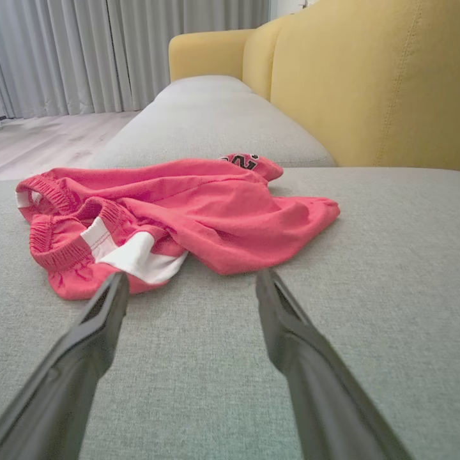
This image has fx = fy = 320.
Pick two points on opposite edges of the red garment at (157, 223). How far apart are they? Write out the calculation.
Real span ≈ 28.1 cm
Endpoints: (30, 238), (336, 203)
Span in the image = √((336 − 30)² + (238 − 203)²) = 308 px
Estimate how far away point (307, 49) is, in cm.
95.9
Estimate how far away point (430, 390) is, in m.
0.176
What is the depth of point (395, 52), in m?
0.525
